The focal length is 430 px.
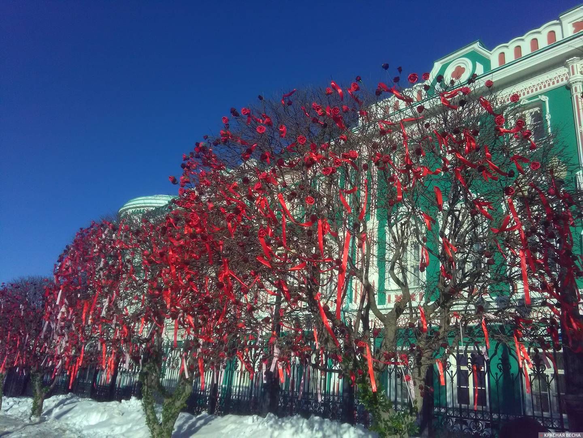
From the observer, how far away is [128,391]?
52.0 ft

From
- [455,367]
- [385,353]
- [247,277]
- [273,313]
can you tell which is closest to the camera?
[385,353]

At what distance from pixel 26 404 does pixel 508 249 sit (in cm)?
2128

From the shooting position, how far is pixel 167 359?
13242 mm

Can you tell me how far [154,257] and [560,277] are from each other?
5.95 meters

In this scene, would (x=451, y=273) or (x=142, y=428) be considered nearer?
(x=451, y=273)

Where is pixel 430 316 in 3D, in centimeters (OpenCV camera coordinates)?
(187, 132, 582)

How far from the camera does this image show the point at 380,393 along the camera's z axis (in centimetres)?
528

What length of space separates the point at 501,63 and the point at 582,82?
248cm

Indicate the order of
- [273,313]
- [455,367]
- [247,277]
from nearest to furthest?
1. [247,277]
2. [273,313]
3. [455,367]

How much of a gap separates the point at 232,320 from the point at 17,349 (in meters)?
14.3

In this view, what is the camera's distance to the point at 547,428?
606 centimetres

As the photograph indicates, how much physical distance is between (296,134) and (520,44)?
950cm

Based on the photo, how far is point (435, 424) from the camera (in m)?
7.22

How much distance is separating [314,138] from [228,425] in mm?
6969

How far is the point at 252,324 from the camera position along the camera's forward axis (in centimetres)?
667

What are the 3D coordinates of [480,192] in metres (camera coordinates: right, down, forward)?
(3.43, -0.47, 7.84)

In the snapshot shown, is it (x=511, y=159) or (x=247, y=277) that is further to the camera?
(x=247, y=277)

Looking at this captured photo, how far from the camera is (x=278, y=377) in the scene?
9.85m

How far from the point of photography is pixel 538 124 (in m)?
10.2

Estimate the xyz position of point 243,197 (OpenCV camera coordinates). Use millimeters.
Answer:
(-766, -342, 6957)

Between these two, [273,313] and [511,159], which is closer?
[511,159]

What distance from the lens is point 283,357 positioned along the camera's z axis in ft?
21.1
